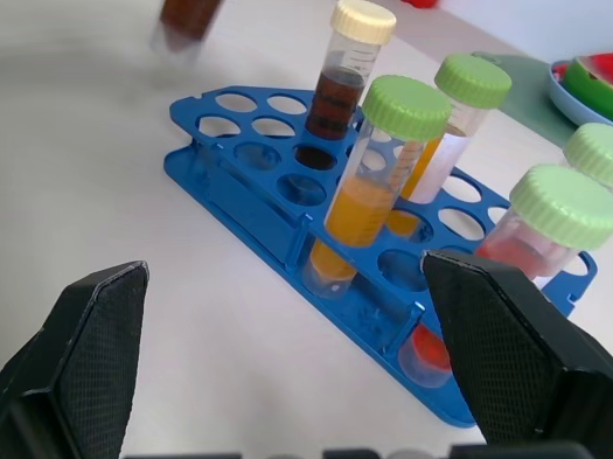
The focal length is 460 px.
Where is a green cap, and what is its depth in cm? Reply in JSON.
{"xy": [405, 108], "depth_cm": 18.0}
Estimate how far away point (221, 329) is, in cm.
22.9
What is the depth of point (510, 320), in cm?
7.0
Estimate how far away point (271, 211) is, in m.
0.251
